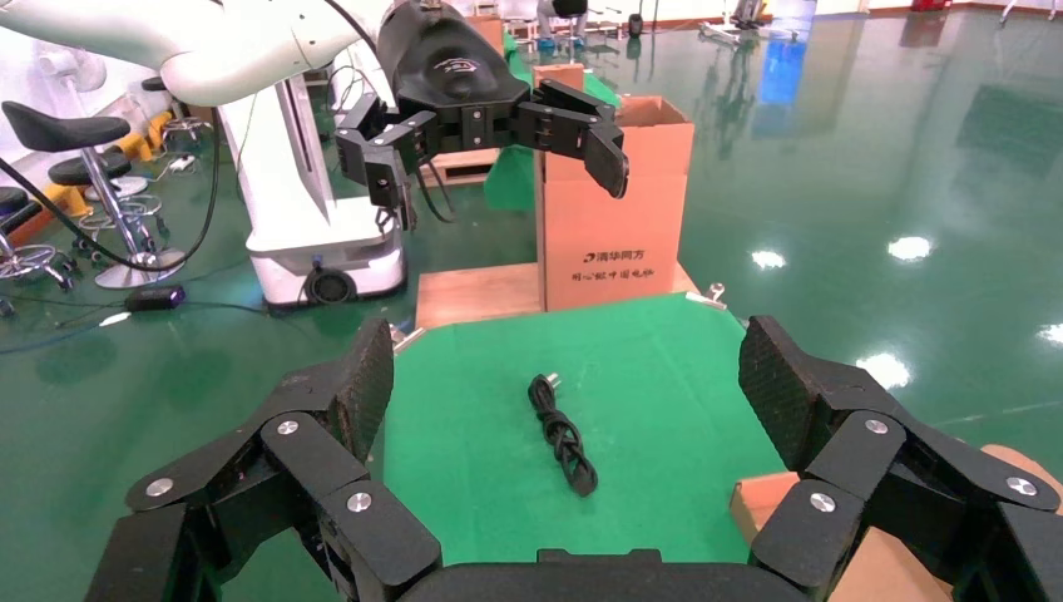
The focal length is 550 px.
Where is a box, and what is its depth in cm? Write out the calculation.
Pixel: (607, 237)
Opposite edges: (536, 205), (683, 201)
Size in the image = √((683 - 536)² + (205 - 201)²) = 147 px
Actual size ≈ 40.0 cm
Depth = focal length × actual size / size in the image = 550 × 40.0 / 147 = 149.7 cm
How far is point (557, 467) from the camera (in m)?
0.698
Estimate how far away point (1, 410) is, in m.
1.817
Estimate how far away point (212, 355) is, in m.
2.042
